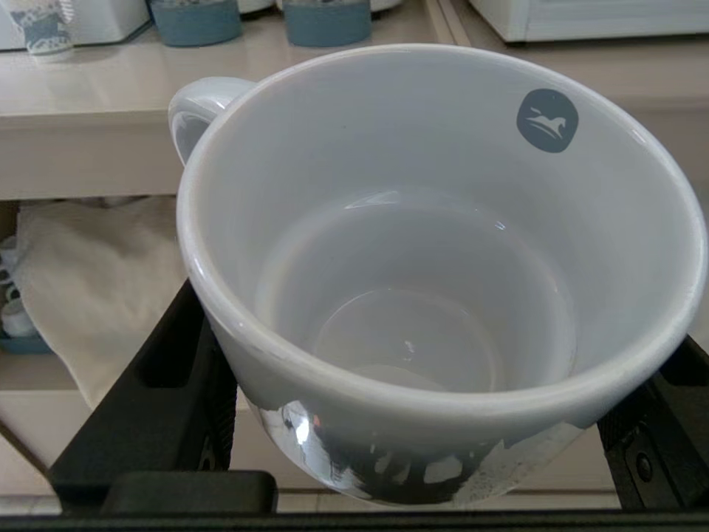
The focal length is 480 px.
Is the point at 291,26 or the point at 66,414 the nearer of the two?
the point at 291,26

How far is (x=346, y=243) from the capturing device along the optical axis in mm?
136

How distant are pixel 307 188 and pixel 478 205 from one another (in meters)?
0.046

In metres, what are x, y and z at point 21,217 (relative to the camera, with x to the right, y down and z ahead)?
(-0.609, -0.089, 0.893)

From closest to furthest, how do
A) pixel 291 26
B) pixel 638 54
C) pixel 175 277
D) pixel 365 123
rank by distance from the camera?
pixel 365 123, pixel 638 54, pixel 291 26, pixel 175 277

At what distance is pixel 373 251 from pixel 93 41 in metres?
0.748

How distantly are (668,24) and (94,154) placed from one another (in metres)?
0.673

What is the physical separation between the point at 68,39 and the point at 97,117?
0.246 m

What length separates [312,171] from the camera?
121mm

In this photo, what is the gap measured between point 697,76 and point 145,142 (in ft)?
1.925

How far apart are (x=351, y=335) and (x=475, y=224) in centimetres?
4.6

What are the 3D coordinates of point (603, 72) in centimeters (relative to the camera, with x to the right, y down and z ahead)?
(26.7, -20.9, 51.0)

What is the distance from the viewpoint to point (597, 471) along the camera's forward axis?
0.841 m

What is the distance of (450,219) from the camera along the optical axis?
0.135 metres

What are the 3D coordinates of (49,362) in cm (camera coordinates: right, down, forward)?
(-56.0, 17.7, 89.7)

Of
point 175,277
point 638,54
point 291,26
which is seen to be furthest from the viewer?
point 175,277

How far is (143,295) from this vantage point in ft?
2.685

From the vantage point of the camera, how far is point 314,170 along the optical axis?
12.1cm

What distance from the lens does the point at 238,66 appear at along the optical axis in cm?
58.9

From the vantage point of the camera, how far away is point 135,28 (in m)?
0.738

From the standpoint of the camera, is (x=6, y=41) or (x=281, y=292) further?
(x=6, y=41)

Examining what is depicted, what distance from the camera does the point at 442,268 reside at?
141 millimetres

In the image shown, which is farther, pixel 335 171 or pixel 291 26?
pixel 291 26
